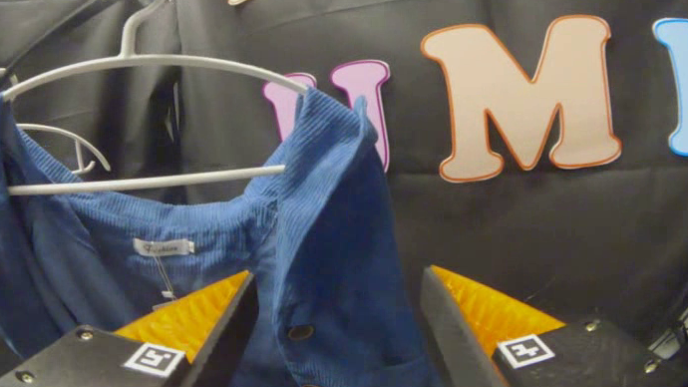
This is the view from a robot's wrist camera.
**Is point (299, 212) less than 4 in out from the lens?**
nope

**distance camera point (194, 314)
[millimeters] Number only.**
105

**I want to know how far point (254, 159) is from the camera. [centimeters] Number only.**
74.1

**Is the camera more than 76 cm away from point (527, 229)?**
nope

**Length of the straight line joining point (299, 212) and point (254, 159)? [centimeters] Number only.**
56.6

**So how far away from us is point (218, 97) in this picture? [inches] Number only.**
29.0

